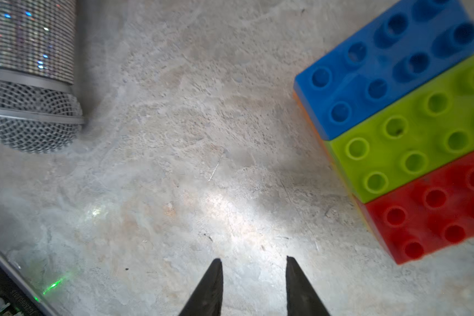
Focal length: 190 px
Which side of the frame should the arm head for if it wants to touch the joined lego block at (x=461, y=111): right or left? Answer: Right
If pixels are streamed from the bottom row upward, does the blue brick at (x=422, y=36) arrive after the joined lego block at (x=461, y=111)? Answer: Yes
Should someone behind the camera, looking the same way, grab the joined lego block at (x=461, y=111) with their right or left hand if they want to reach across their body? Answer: Left
